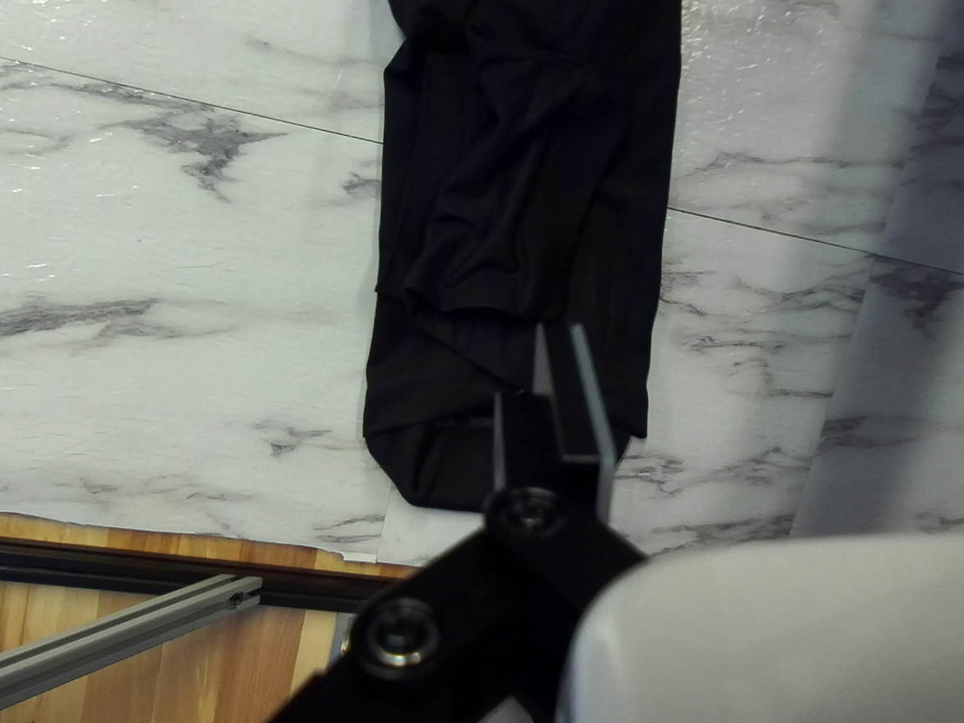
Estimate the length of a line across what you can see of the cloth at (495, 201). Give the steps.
True size: about 18.4 cm
Edge pixels: (382, 201), (666, 201)
Apparent size = 666 - 382 = 284 px
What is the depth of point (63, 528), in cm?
55.3
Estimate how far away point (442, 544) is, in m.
0.605
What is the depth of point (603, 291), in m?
0.544
